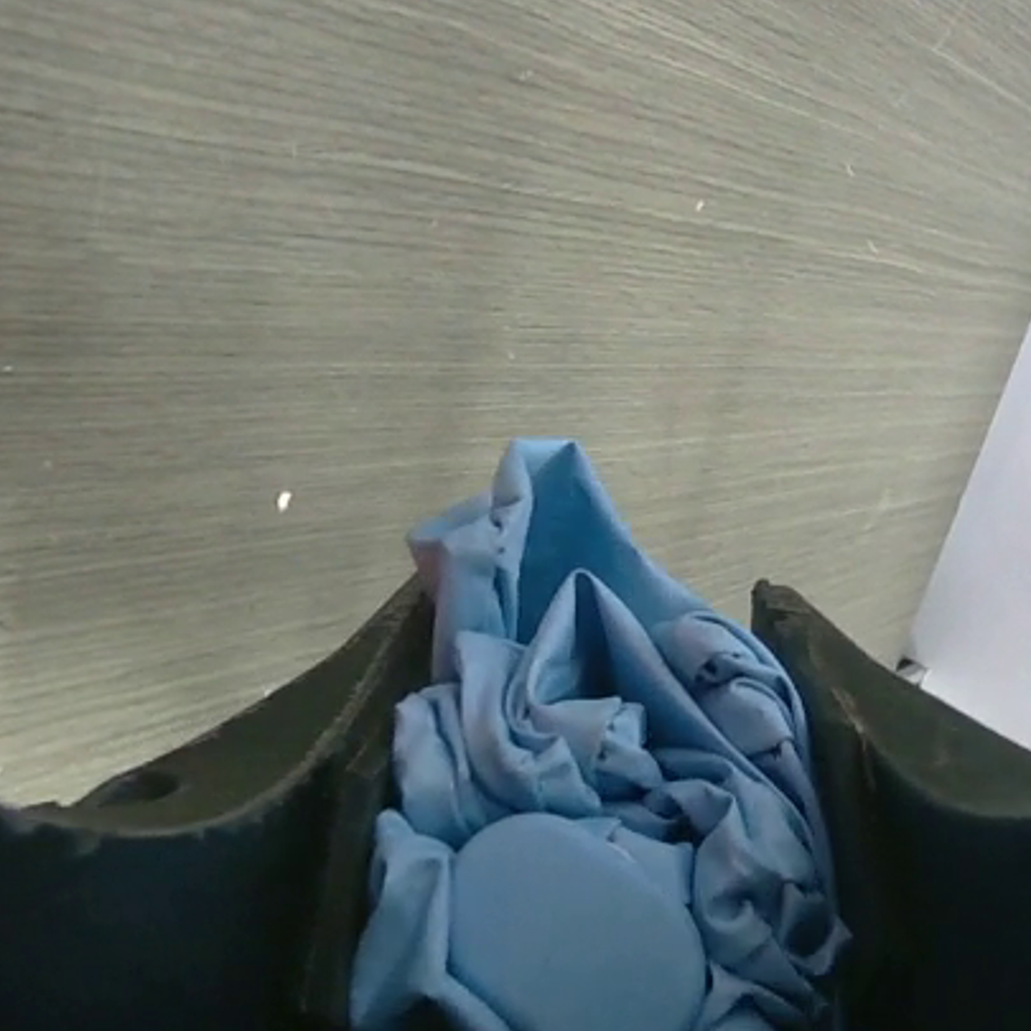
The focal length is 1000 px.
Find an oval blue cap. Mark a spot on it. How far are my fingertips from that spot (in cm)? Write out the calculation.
Where the fingertips would meet: pixel (611, 604), depth ≈ 14.9 cm
Oval blue cap: pixel (571, 945), depth ≈ 8.0 cm
Forward = object depth − fingertip depth = 8.0 − 14.9 = -6.9 cm
Right of the fingertips ≈ -0.2 cm
Down from the fingertips ≈ 1.9 cm
Total distance = √(forward² + right² + down²) = √((-6.9)² + (-0.2)² + 1.9²) = 7.2 cm
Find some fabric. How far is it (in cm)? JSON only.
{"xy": [594, 698], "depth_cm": 10.9}
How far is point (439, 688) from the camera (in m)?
0.100
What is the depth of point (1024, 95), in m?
0.502
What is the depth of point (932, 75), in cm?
42.8
